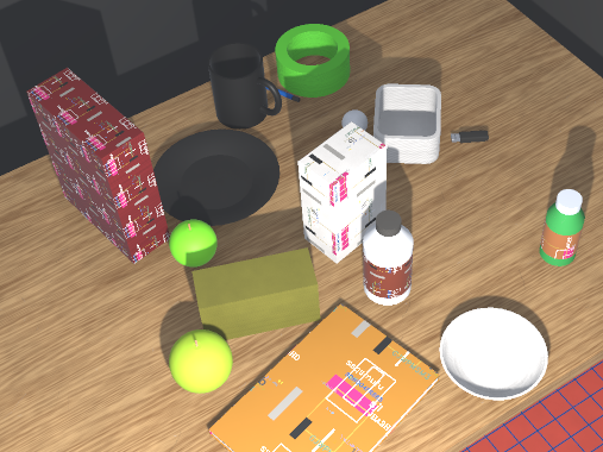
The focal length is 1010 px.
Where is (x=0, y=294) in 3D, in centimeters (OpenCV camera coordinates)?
(-38.6, 8.8, 130.0)

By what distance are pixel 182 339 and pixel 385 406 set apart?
9.67 inches

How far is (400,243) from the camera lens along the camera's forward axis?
1.18 meters

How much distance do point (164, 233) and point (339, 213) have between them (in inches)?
9.73

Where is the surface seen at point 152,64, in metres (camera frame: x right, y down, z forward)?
(-0.252, -0.273, 1.708)

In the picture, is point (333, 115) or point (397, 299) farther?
point (333, 115)

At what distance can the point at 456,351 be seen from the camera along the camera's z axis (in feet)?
3.94

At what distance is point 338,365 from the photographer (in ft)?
3.91

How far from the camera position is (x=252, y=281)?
1.20m

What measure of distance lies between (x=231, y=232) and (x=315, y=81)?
0.912ft

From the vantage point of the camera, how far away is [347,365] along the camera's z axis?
1190 millimetres

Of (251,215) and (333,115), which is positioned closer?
(251,215)

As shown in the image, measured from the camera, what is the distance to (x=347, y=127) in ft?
4.07

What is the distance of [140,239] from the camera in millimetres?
1298

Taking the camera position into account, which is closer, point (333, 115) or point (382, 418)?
point (382, 418)

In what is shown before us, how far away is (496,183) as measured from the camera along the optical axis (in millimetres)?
1370

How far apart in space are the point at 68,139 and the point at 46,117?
0.145 ft
